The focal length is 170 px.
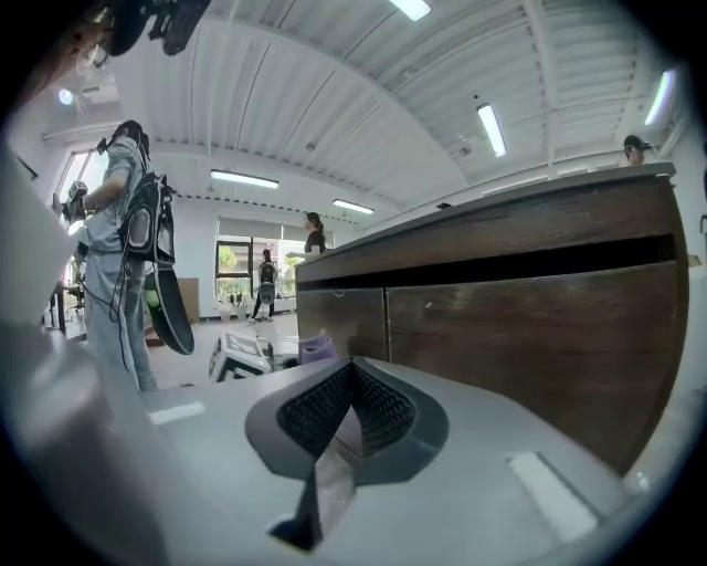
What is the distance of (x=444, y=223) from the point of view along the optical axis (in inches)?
7.36

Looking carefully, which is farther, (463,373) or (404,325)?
(404,325)

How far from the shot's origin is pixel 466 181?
2980 millimetres

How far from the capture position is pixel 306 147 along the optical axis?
7.438 feet

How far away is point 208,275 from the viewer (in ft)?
10.925

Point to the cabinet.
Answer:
[530, 322]

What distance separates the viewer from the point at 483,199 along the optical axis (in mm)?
146

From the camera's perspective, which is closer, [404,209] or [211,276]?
[211,276]

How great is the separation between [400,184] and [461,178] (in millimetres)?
1352

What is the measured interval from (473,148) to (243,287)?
19.443 ft

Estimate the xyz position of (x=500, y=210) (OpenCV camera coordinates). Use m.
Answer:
(0.156, -0.069, 0.135)

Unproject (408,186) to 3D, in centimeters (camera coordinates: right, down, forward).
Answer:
(131.3, -213.6, 359.5)

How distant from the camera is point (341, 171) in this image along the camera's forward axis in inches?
119.31

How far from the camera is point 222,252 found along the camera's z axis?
12.015 feet

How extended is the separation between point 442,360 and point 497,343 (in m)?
0.075

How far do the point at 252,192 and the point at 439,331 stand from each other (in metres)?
4.499

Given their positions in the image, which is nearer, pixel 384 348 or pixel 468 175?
pixel 384 348

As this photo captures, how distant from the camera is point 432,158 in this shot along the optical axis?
259.3 centimetres
